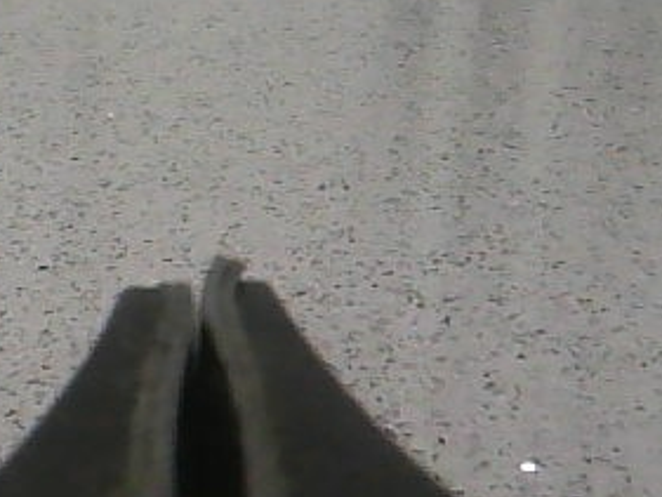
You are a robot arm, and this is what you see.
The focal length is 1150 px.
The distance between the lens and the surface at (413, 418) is twenty-six centimetres.
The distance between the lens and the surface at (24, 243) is thirty-one centimetres.
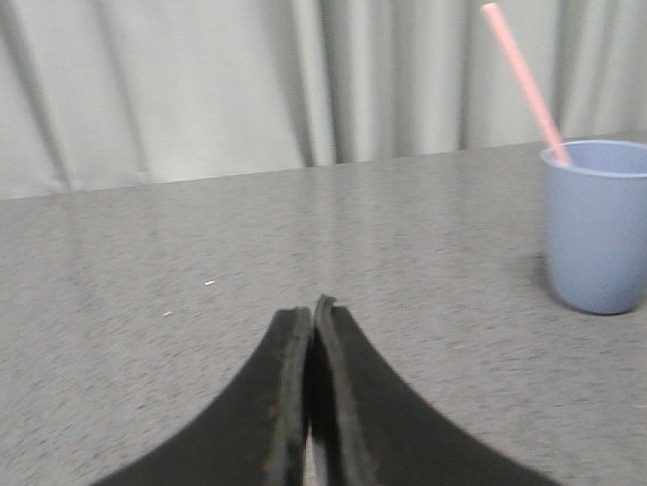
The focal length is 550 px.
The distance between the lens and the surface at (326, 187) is sixty-four centimetres.
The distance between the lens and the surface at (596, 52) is seventy-three centimetres.
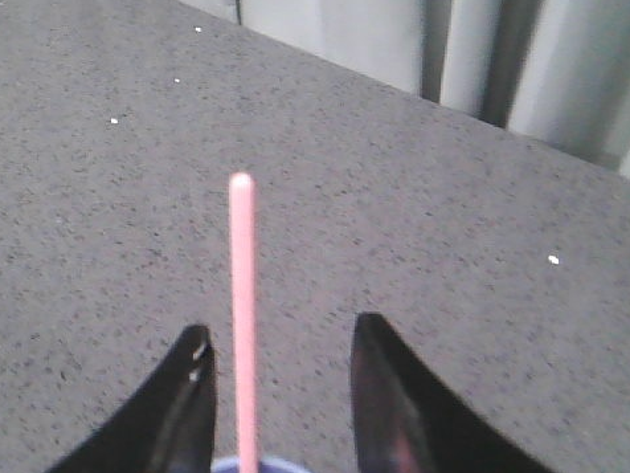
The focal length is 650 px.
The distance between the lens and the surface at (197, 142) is fifty centimetres.
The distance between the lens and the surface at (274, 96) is fifty-four centimetres.
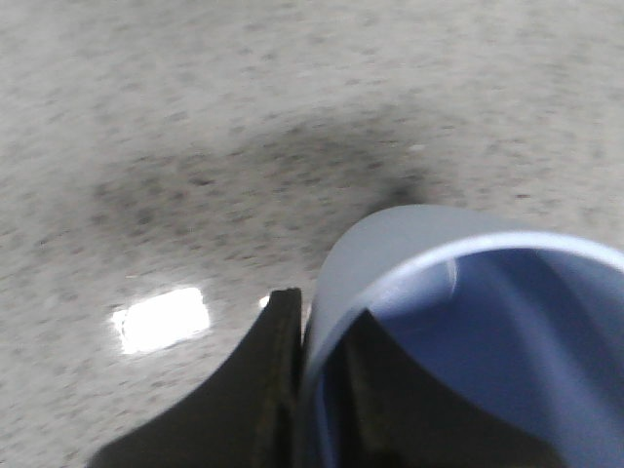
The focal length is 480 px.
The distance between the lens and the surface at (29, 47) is seventeen centimetres.
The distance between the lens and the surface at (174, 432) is six centimetres.
